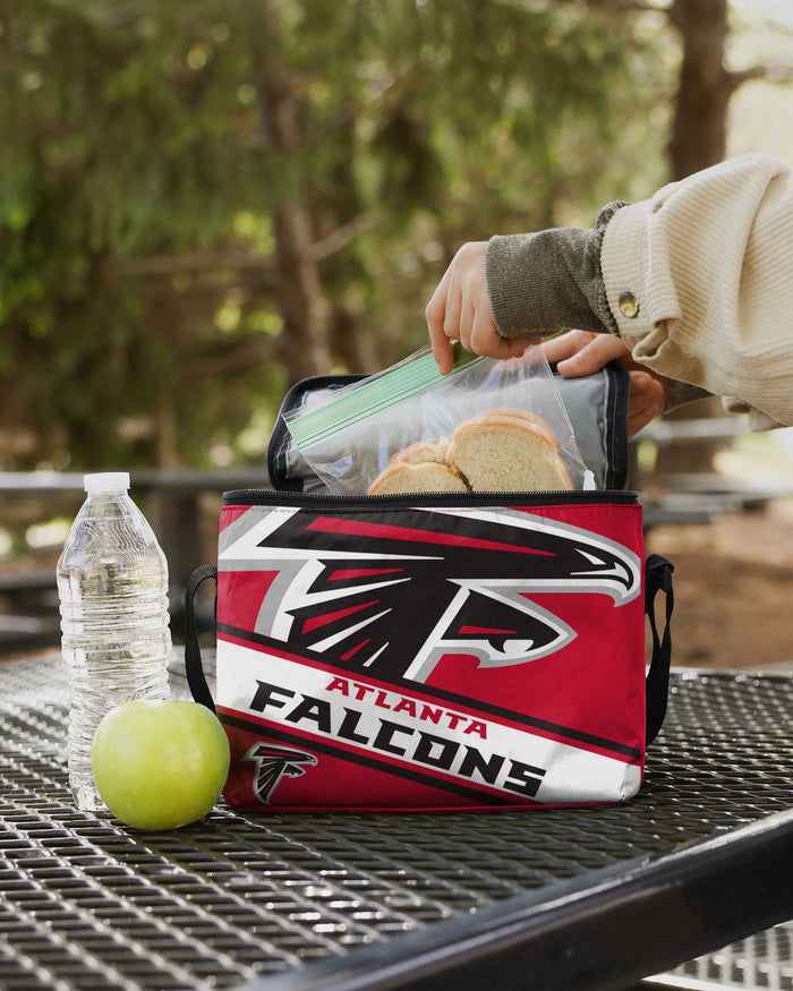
### Judging by the image, how wide do you think the green zipper seal on bag at (375, 396) is? Reply in plain English.
Maybe 0.8 inches.

### Judging by the image, how wide do you think the plastic water bottle at (110, 617) is? Reply in plain English.
Maybe 2.7 inches.

### real length of the atlanta falcons cooler at (434, 649)? Reply in plain English.
I'd put the atlanta falcons cooler at (434, 649) at 10.6 inches.

### Longest visible extent of the plastic zip-top bag at (442, 428)? Reply in plain English.
My estimate is 6.7 inches.

